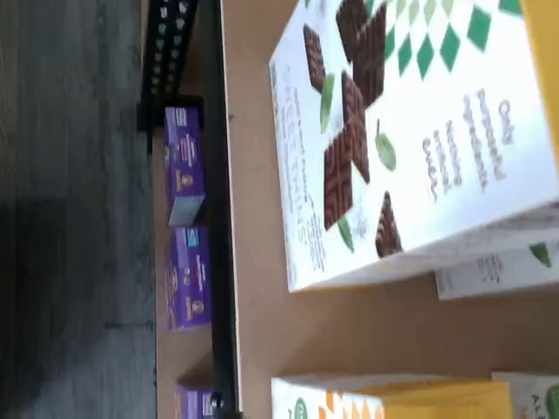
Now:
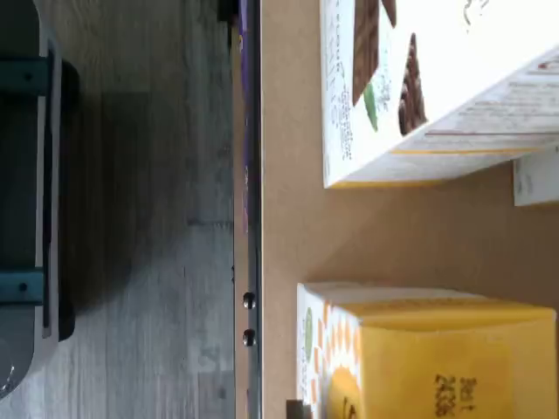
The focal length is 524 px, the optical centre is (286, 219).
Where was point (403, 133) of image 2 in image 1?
[381, 256]
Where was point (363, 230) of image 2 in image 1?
[323, 326]
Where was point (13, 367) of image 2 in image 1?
out of view
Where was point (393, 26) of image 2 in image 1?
[367, 182]
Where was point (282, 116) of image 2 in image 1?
[251, 233]
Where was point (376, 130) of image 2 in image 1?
[352, 251]
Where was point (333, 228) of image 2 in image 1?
[298, 326]
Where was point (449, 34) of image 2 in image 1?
[419, 198]
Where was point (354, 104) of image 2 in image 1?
[326, 229]
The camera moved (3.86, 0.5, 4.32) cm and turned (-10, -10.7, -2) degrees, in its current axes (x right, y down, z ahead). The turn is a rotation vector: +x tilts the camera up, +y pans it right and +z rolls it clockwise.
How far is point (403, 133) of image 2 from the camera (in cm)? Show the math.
In image 1: (381, 256)
Lens distortion: small
Corrected for the turn = (381, 256) rotated by (10, 10.7, 2) degrees = (488, 169)
Disparity in x = 488 − 403 = 85 px
Pixels from centre = 488 − 286 = 202 px
Depth = (focal length × move right − pixels from centre × move ahead) ÷ disparity = (524 × 3.86 − 202 × 4.32) ÷ 85 = (2022.64 − 872.64) ÷ 85 = 1150 ÷ 85 = 13.5 cm
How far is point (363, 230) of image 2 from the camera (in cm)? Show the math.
In image 1: (323, 326)
Lens distortion: small
Corrected for the turn = (323, 326) rotated by (10, 10.7, 2) degrees = (420, 238)
Disparity in x = 420 − 363 = 57 px
Pixels from centre = 420 − 286 = 134 px
Depth = (focal length × move right − pixels from centre × move ahead) ÷ disparity = (524 × 3.86 − 134 × 4.32) ÷ 57 = (2022.64 − 578.88) ÷ 57 = 1443.76 ÷ 57 = 25.3 cm
